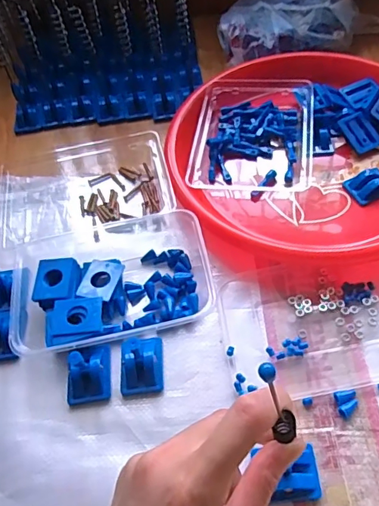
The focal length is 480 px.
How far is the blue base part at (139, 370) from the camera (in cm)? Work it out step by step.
Edges: (142, 338), (142, 395)
Actual size: about 4.5 cm
Apparent size = 395 - 338 = 57 px
Depth = focal length * actual size / apparent size = 480 * 4.5 / 57 = 37.9 cm
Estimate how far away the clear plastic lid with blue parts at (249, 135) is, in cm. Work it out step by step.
Edges: (192, 139), (313, 139)
Actual size: about 13.1 cm
Apparent size = 313 - 192 = 121 px
Depth = focal length * actual size / apparent size = 480 * 13.1 / 121 = 52.0 cm
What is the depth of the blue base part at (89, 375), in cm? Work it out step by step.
Edges: (89, 346), (89, 403)
Actual size: about 4.5 cm
Apparent size = 403 - 346 = 57 px
Depth = focal length * actual size / apparent size = 480 * 4.5 / 57 = 37.9 cm
